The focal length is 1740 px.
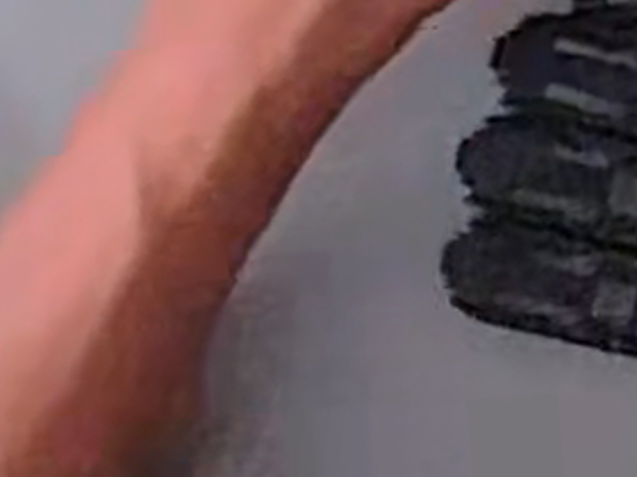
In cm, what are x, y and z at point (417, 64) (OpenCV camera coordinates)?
(2.3, -4.1, 40.5)

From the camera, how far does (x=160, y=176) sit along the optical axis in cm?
30.8

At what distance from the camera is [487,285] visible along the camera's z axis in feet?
1.21

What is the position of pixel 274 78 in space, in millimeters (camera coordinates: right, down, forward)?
(-8, -28, 303)

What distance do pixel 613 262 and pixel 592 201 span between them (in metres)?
0.01

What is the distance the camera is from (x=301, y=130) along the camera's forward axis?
314 mm

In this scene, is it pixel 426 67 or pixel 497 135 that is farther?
pixel 426 67

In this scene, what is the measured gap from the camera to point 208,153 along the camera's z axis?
30.6 centimetres

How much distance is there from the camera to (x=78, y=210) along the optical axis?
0.32m

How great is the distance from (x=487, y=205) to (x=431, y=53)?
5.2 cm

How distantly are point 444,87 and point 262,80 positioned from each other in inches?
4.33

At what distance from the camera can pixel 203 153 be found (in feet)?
1.00

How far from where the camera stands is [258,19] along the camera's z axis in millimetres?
305

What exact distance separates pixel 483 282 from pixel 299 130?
73 millimetres

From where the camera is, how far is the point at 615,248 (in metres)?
0.36

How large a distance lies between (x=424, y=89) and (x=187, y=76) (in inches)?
4.19

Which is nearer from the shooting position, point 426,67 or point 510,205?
point 510,205

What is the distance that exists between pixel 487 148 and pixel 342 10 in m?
0.07

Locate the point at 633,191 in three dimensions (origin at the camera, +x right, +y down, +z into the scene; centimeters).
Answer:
(6.6, -1.0, 36.2)

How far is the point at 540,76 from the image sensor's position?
0.36 meters
